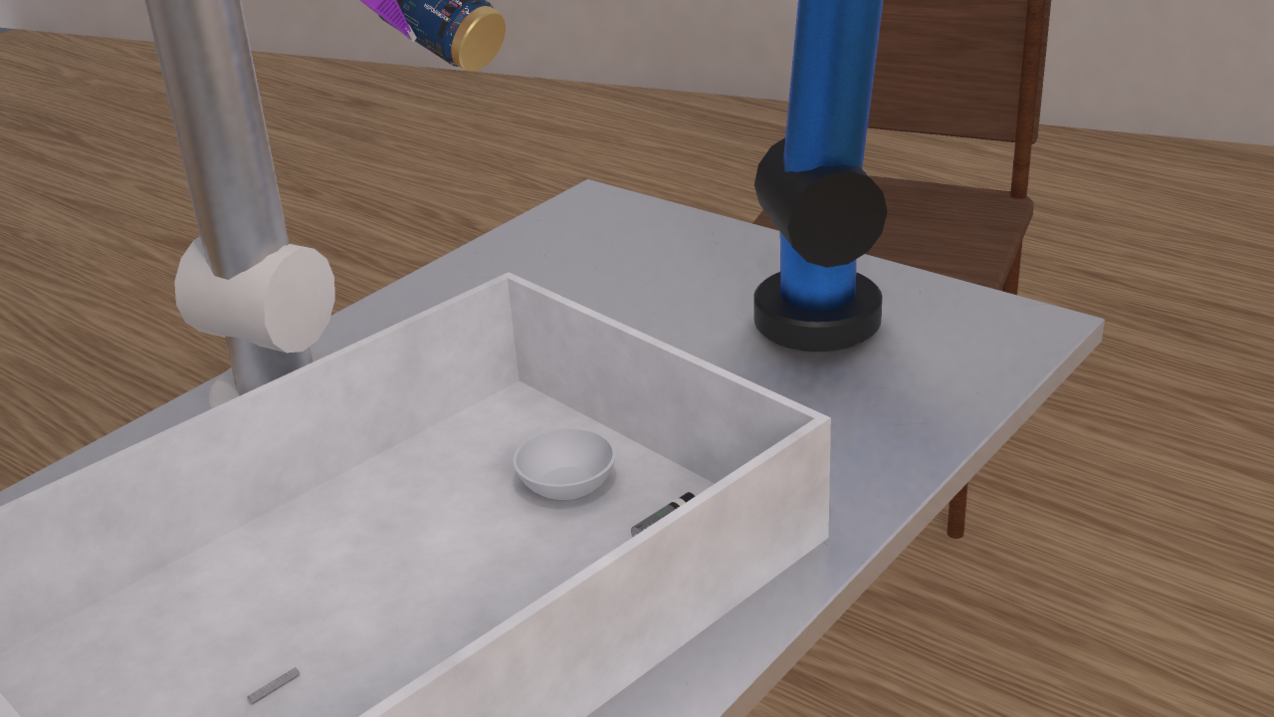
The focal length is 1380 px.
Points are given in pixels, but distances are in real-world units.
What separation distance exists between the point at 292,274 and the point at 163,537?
265mm

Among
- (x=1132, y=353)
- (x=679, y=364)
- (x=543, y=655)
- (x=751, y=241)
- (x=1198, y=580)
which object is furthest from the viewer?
(x=1132, y=353)

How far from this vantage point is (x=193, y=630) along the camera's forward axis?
43.10 inches

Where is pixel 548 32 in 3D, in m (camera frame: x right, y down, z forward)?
(-0.280, -1.035, 4.377)

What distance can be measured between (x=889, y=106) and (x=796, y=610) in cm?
151.0

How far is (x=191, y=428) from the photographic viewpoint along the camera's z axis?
1.141 m

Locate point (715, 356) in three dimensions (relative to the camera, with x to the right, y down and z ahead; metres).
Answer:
(0.081, -0.003, 1.425)

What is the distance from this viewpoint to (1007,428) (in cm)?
130.5

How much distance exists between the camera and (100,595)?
1132 mm

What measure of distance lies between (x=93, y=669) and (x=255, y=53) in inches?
162.64

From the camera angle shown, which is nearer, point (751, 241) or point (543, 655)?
point (543, 655)

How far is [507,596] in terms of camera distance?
43.72 inches

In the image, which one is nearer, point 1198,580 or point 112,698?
point 112,698

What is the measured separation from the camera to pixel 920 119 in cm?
240.0

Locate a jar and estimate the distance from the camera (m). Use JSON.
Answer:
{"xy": [456, 30], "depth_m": 1.437}

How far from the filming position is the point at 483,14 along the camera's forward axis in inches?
56.56

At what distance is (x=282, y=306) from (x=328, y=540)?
22.7 centimetres

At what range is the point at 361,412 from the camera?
49.80 inches
